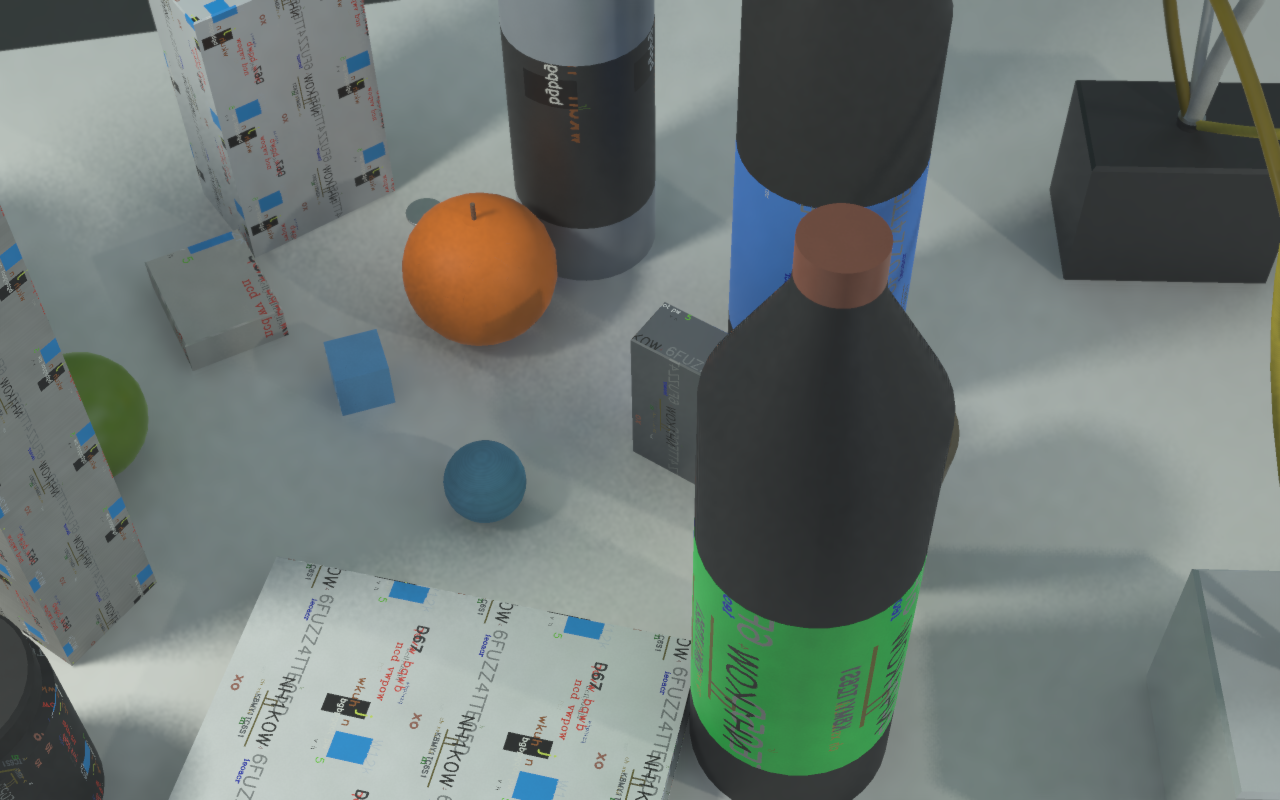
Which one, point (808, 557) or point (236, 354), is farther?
point (236, 354)

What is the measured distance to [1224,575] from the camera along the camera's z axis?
0.716 metres

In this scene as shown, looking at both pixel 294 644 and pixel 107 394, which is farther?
pixel 107 394

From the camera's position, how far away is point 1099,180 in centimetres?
88.4

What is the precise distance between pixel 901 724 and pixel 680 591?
0.395ft

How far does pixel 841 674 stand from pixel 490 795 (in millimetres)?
169

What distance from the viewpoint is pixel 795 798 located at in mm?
735

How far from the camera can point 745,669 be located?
26.21 inches

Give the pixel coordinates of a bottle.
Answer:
(812, 519)

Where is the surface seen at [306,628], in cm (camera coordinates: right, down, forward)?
(-15.0, 10.2, 78.2)

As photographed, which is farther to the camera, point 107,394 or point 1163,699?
point 107,394

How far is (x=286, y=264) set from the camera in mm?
958

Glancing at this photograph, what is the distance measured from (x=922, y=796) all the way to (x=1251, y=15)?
0.402 metres

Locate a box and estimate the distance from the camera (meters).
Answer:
[216,299], 0.914 meters

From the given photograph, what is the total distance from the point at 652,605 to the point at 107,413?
0.899 feet

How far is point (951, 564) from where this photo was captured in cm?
83.0

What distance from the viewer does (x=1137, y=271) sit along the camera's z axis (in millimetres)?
934

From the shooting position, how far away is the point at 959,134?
1017 millimetres

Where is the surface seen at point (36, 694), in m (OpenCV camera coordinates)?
(-0.236, 0.115, 0.682)
